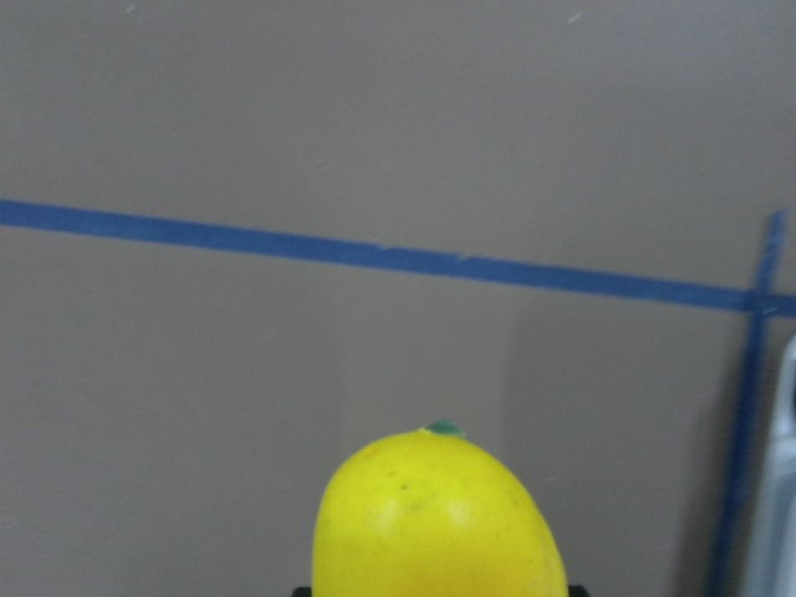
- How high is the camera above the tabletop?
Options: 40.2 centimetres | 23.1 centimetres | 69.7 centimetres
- 23.1 centimetres
